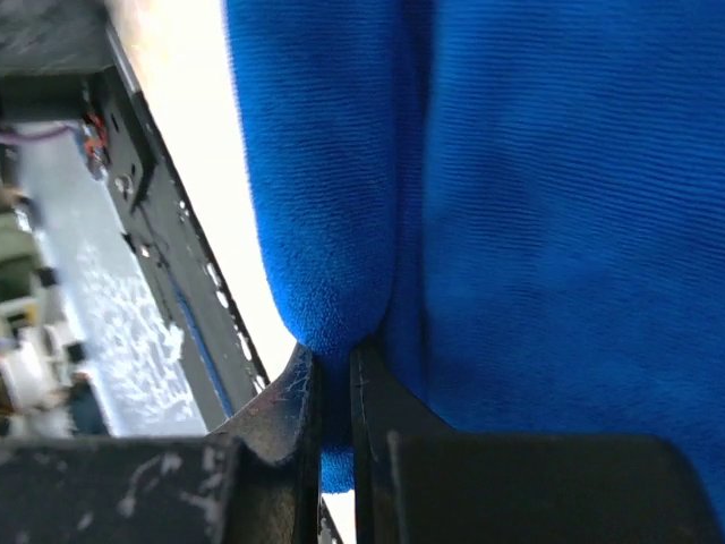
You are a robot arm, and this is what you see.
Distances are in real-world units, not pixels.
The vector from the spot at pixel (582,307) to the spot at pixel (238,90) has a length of 9 cm.
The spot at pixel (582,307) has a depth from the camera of 11 cm.
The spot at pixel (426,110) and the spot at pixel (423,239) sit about 3 cm from each other.
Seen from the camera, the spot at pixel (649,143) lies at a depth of 9 cm.
